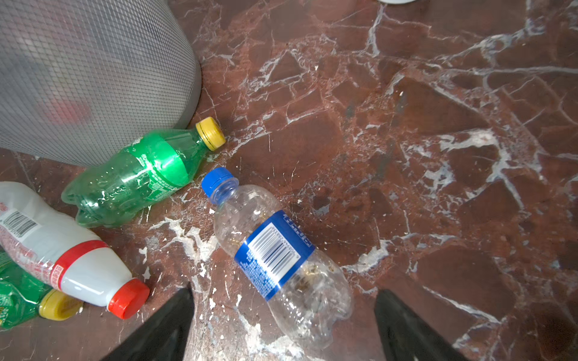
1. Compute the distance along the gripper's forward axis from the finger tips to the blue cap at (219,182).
I'd say 4.1 inches.
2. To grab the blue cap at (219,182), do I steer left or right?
Left for the blue cap at (219,182).
